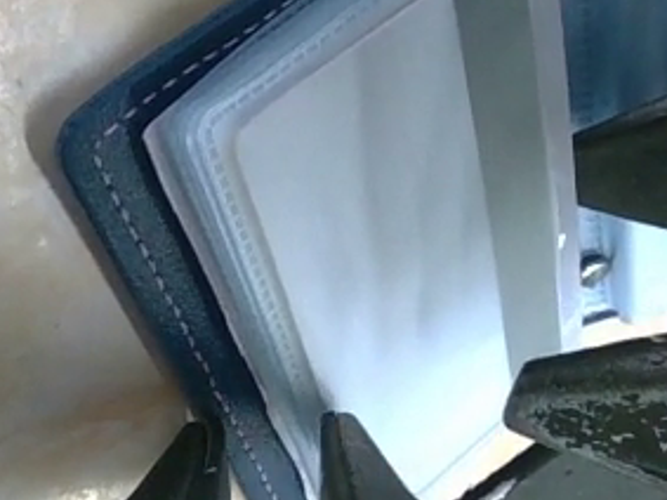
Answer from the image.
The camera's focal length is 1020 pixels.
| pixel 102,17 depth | 115 millimetres |
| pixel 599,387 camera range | 127 millimetres |
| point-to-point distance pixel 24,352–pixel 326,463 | 40 millimetres |
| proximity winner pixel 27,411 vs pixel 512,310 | pixel 27,411 |
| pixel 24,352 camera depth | 123 millimetres |
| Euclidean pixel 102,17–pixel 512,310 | 87 millimetres |
